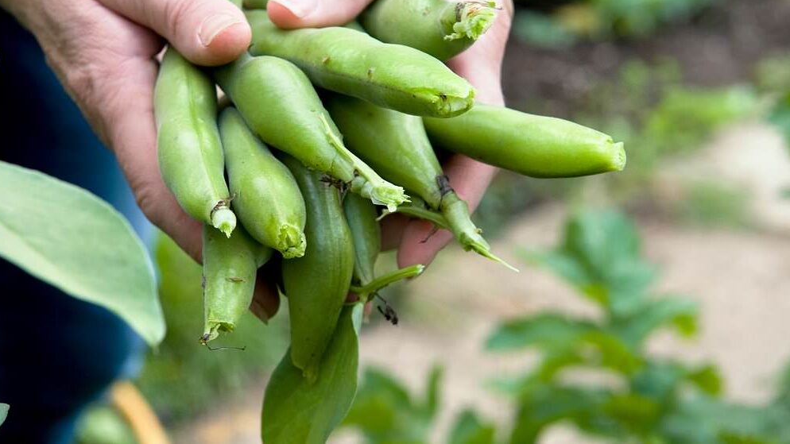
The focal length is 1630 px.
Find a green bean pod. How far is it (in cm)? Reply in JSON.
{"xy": [365, 67], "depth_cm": 62.4}
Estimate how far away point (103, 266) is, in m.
0.62
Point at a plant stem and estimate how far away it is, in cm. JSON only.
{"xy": [385, 282], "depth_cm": 63.3}
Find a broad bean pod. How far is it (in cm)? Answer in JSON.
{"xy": [399, 16], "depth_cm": 68.3}
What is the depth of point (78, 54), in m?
0.74
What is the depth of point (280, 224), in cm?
59.9
